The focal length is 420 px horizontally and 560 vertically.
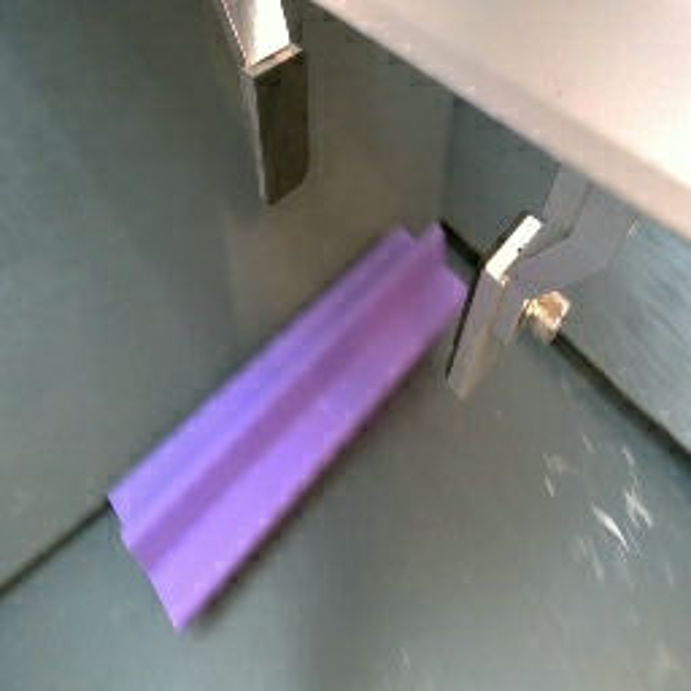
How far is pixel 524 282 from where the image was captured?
10.3 centimetres

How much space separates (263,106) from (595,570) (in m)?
0.177

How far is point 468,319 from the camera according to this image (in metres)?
0.119

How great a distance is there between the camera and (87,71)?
14.6 cm

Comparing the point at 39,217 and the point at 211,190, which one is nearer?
the point at 39,217

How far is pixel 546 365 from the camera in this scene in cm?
20.6

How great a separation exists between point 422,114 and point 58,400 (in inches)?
7.61

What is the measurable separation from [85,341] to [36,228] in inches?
1.28

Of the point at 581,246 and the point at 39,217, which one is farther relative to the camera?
the point at 39,217

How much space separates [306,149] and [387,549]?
0.118m

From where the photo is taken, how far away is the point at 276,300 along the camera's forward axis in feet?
0.621

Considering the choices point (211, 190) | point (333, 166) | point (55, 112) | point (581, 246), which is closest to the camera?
point (581, 246)

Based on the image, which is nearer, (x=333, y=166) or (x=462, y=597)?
(x=462, y=597)

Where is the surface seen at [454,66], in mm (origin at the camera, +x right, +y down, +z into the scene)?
(20, -35, 70)

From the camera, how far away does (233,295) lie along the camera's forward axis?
0.588 ft

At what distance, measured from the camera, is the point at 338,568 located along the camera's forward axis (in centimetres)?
16.1

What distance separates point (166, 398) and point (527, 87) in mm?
150

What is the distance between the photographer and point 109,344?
157mm

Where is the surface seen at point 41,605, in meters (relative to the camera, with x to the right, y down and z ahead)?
(-0.106, 0.069, 0.150)

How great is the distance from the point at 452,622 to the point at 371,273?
10.8 centimetres

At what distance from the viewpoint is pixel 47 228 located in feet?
0.473

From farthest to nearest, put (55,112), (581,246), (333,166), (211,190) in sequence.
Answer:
(333,166), (211,190), (55,112), (581,246)

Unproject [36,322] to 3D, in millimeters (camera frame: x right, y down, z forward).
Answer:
(-104, -7, 145)
